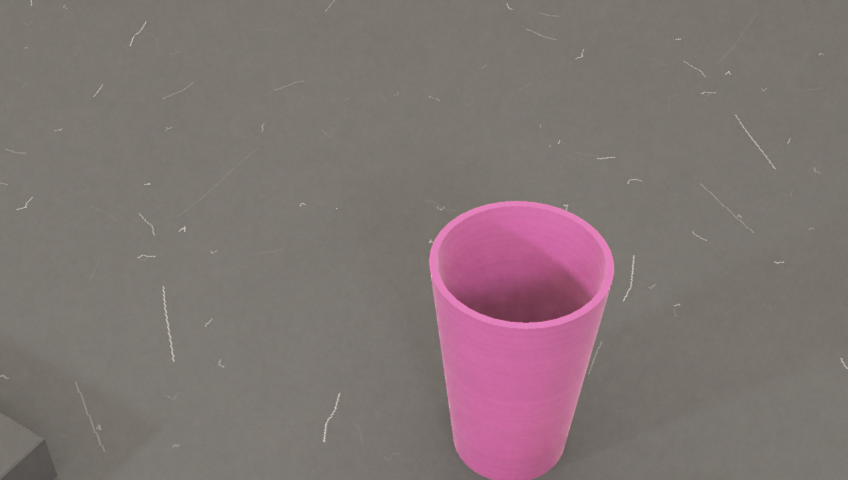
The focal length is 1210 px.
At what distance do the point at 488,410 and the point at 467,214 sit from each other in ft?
0.26

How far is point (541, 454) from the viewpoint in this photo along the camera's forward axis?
517mm

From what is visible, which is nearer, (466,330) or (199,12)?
(466,330)

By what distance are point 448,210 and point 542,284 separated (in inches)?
5.95

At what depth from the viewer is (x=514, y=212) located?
500mm

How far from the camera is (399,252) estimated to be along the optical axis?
637 millimetres

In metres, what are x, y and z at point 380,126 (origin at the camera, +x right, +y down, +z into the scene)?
(-0.026, -0.067, 0.716)

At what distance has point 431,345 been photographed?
0.59 metres

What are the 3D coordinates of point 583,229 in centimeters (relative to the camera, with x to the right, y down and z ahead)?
(6.4, -0.4, 48.9)

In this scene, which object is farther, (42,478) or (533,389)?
(42,478)

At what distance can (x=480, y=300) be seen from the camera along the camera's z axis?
20.60 inches

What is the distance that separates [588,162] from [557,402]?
23.2 cm

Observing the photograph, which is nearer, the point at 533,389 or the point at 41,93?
the point at 533,389

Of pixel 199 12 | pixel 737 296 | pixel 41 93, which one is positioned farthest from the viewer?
pixel 199 12

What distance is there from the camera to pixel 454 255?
49.6 cm

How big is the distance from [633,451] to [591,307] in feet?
0.38

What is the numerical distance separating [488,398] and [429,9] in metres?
0.39

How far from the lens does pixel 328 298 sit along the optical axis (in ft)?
2.01

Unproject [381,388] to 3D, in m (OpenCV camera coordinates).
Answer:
(-0.020, 0.070, 0.568)

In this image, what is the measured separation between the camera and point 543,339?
1.486ft

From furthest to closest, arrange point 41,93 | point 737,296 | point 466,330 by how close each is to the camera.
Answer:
1. point 41,93
2. point 737,296
3. point 466,330

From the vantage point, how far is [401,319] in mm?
601

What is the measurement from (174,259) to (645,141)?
0.28 metres
